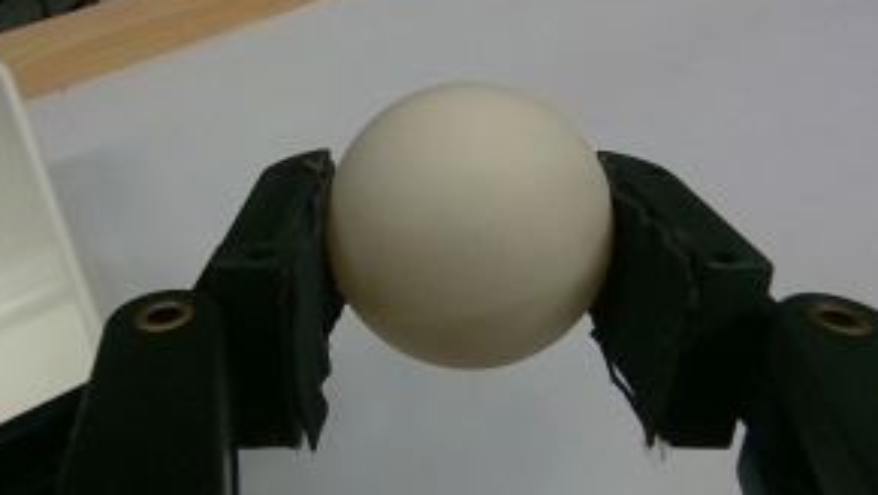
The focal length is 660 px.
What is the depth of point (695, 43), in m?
0.36
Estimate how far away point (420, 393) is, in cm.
22.9
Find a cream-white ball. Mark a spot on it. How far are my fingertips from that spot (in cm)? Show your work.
Where the fingertips would meet: at (456, 228), depth ~ 11.4 cm
Cream-white ball: at (469, 227), depth ~ 7.7 cm
Ahead = object depth - fingertip depth = 7.7 - 11.4 = -3.7 cm
Right of the fingertips ~ -0.2 cm
Down from the fingertips ~ -0.2 cm
Straight-line distance = sqrt(ahead**2 + right**2 + down**2) = sqrt((-3.7)**2 + (-0.2)**2 + (-0.2)**2) = 3.7 cm
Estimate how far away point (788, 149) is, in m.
0.31
